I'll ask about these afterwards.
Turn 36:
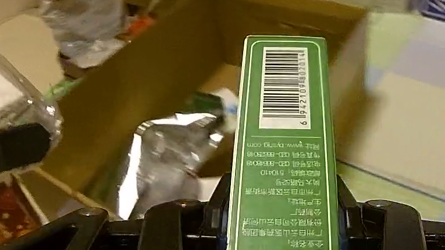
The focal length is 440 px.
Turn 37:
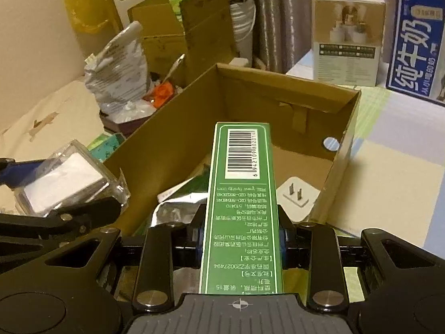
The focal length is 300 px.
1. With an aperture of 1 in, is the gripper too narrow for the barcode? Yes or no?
No.
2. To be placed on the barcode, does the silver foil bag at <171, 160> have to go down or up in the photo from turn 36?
up
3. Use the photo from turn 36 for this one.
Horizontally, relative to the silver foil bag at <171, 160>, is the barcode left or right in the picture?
right
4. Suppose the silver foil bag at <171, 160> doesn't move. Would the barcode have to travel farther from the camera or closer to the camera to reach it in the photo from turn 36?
farther
